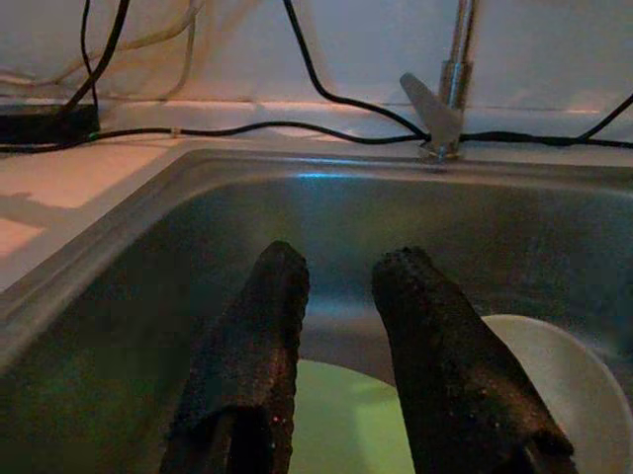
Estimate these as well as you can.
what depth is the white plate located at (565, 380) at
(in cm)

27.6 centimetres

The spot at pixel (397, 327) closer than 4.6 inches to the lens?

yes

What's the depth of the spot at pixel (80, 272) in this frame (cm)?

23.7 centimetres

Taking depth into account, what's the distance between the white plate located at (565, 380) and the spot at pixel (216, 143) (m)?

0.384 metres

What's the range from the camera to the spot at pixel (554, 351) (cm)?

28.5 centimetres

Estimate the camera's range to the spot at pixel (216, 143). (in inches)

17.1 inches

